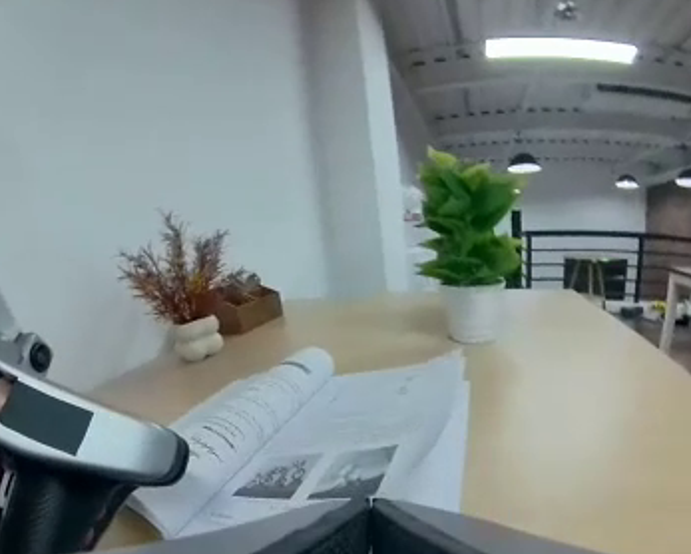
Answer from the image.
- I want to know how far the book @ [319, 429] is from the camera.
- Around 0.8 feet.
- What distance separates the spot at [291, 108] from the camera?
- It's roughly 4.4 feet from the lens.
- Would you say the white pot @ [474, 315] is behind the spot at [222, 407], depth-wise, from the camera's view?
- yes
- Does the camera see the spot at [510, 100] at a greater distance than the spot at [504, 329]?
- yes
